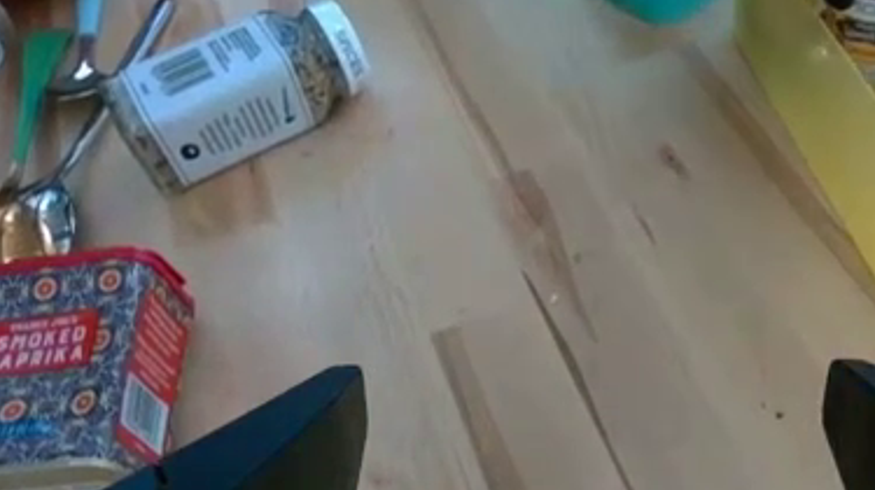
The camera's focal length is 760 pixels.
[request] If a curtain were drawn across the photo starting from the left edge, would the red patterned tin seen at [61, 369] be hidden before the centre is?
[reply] yes
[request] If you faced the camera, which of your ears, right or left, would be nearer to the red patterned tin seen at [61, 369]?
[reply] right
